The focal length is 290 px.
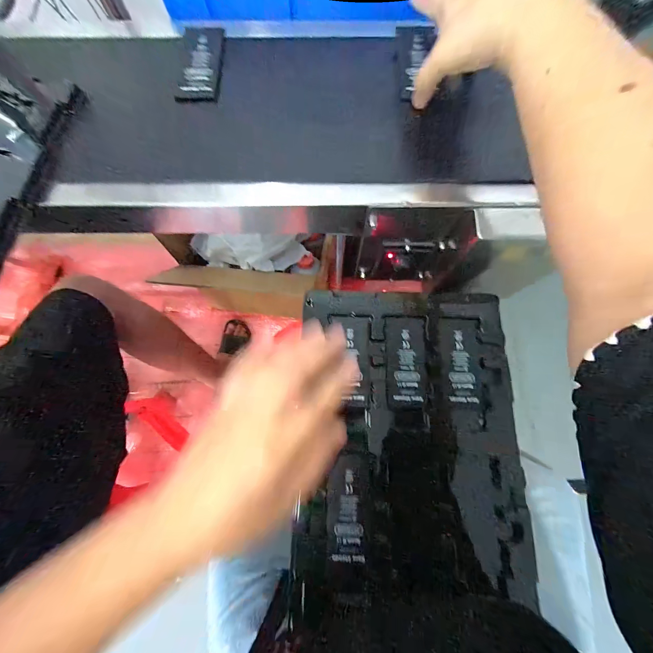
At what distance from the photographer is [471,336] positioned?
0.326m

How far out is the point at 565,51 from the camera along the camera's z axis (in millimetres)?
169

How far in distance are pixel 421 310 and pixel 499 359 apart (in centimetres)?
9.9

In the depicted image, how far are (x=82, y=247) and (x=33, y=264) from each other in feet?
0.470

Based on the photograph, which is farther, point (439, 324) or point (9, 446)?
point (9, 446)

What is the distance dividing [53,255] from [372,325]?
1.155m

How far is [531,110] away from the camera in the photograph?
0.632 feet

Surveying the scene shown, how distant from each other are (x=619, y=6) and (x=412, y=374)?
1.694 feet

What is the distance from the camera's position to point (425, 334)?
1.073 feet

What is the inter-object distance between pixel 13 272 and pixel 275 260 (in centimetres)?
85.6

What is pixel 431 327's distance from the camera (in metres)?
0.329

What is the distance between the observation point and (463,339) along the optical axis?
0.326 meters

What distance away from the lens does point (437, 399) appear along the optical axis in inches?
12.14

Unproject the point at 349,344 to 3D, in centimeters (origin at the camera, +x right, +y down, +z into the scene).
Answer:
(2.5, 2.0, 32.4)

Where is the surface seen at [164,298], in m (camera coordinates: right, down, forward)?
(-0.547, -0.095, 0.972)

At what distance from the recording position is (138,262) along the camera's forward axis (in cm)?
113.7

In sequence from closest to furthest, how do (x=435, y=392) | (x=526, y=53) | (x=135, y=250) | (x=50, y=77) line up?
(x=526, y=53) < (x=435, y=392) < (x=50, y=77) < (x=135, y=250)

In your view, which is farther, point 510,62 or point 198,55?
point 198,55

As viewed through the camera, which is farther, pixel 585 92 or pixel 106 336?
pixel 106 336

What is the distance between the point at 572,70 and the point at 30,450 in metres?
0.800

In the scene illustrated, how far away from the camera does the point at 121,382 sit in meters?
0.634

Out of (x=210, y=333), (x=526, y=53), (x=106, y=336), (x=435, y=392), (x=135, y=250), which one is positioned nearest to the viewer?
(x=526, y=53)

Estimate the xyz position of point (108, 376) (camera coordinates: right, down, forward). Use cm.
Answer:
(-45.9, 10.4, 60.4)
